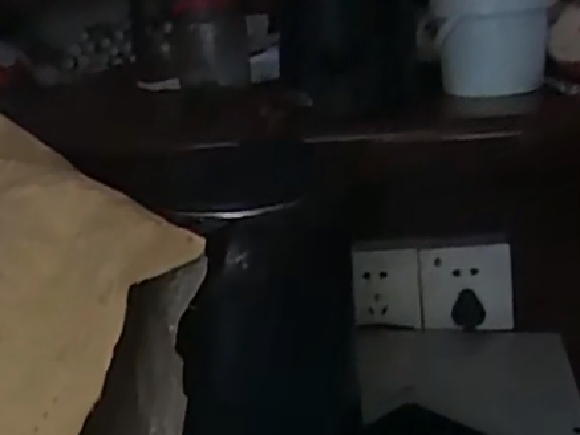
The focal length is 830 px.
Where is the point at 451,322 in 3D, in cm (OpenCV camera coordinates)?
(16.0, 10.5, 84.1)

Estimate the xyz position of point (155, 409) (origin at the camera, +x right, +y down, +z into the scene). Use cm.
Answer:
(-7.8, 11.1, 47.5)

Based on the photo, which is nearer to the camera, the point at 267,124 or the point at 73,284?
the point at 73,284

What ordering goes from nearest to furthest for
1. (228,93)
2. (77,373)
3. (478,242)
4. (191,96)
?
(77,373) < (478,242) < (228,93) < (191,96)

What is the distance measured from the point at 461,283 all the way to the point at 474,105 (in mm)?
177

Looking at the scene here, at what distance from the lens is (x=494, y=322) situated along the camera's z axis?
83.4 cm

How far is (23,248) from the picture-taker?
18.57 inches

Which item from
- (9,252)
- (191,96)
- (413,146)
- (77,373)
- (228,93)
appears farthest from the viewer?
(191,96)

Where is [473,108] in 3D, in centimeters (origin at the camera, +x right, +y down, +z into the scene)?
(16.5, -9.9, 76.6)

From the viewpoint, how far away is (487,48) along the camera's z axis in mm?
787

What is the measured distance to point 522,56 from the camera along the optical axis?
818 millimetres

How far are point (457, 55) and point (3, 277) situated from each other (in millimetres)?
489

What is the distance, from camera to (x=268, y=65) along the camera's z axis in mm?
1189

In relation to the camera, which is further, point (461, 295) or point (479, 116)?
point (461, 295)

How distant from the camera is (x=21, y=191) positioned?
50.1 cm

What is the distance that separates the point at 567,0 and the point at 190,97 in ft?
1.418

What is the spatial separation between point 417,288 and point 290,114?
0.218 meters

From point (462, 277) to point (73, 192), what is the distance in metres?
0.463

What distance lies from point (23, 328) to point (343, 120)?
0.456 m

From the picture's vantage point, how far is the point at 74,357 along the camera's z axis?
1.353 feet

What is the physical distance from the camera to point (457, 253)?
822mm

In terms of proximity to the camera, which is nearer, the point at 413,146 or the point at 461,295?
the point at 413,146

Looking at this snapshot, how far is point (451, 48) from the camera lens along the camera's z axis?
78.6 cm
